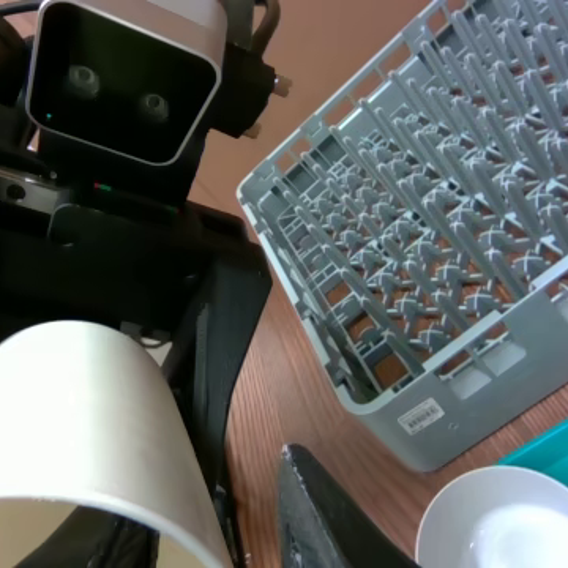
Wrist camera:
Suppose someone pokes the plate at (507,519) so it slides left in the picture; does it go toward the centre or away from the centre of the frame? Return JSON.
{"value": "toward the centre"}
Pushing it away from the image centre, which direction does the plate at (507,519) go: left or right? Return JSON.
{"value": "right"}
